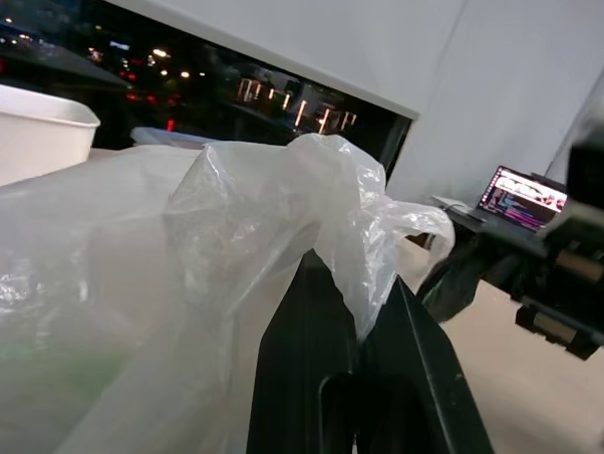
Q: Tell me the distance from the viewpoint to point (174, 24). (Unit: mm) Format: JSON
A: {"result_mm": 802}
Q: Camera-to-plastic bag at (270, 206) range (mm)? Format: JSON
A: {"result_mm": 95}
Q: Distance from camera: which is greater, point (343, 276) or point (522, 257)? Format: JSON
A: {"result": "point (522, 257)"}
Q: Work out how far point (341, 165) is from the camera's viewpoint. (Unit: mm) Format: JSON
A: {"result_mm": 84}
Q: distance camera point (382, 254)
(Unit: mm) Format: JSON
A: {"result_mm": 70}
